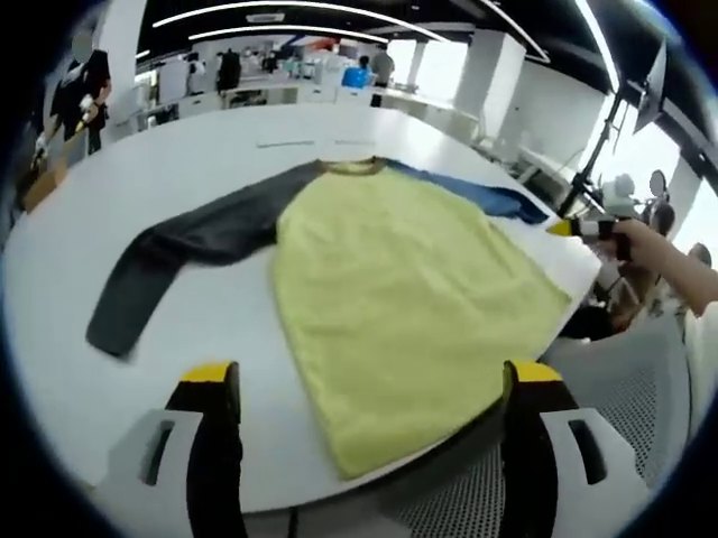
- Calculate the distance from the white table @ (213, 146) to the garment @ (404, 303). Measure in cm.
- 55.7 cm
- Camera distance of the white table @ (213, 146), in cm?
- 42.8 cm
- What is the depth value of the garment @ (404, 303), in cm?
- 22.0 cm
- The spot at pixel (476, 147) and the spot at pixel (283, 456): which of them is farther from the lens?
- the spot at pixel (476, 147)
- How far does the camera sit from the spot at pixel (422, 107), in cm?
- 245.1 cm
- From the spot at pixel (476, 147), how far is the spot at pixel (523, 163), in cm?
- 124.3 cm
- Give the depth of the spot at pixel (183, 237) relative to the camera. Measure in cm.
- 20.6 cm
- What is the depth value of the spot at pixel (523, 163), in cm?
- 189.0 cm
